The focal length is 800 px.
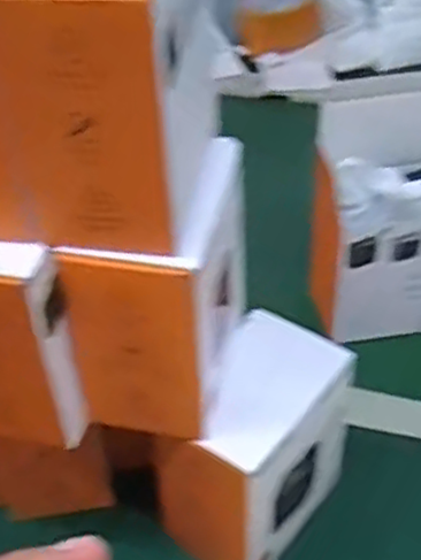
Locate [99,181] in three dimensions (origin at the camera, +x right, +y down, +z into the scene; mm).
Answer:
(-44, -39, 314)

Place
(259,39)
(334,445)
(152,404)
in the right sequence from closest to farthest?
1. (152,404)
2. (334,445)
3. (259,39)

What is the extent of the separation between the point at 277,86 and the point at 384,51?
0.12 meters

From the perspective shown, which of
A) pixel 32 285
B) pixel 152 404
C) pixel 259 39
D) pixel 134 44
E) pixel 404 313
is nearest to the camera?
pixel 134 44

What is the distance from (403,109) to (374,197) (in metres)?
0.06

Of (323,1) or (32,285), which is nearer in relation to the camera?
(32,285)

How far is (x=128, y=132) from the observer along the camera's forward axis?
0.973ft

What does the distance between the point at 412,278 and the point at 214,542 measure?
24.7 cm

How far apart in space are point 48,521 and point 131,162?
28.2 centimetres

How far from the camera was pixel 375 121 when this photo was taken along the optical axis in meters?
0.55

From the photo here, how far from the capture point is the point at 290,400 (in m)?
0.45

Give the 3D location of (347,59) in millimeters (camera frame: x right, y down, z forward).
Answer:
(150, -242, 887)

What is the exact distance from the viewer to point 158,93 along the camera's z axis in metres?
0.29

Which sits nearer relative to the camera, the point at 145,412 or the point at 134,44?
the point at 134,44

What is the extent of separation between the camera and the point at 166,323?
1.136ft

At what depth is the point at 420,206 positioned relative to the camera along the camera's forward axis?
549 mm

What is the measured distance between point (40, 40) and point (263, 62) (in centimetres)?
65.9

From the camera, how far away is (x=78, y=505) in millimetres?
492

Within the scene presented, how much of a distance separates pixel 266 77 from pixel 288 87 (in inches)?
1.06

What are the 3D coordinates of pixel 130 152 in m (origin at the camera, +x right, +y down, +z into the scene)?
(-0.030, -0.048, 0.302)

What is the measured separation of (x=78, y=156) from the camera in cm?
30.7

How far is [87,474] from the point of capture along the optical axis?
1.592ft

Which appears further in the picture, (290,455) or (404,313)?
(404,313)
